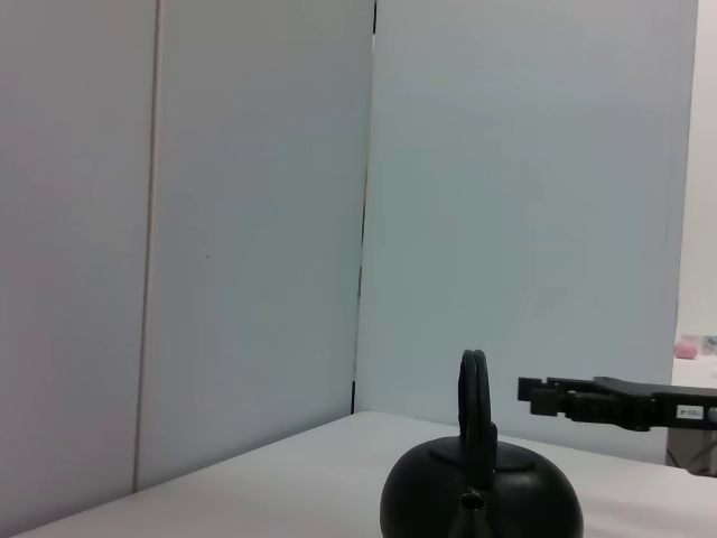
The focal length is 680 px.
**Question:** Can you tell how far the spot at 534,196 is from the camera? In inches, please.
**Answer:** 33 inches.

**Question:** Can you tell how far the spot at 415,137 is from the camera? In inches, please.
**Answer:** 36 inches.

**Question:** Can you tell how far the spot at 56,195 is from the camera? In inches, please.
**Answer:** 20 inches.

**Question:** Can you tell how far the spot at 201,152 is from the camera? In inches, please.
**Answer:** 25 inches.

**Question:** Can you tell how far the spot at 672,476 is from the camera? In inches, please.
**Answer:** 29 inches.

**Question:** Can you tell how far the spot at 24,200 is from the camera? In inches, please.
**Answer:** 19 inches.

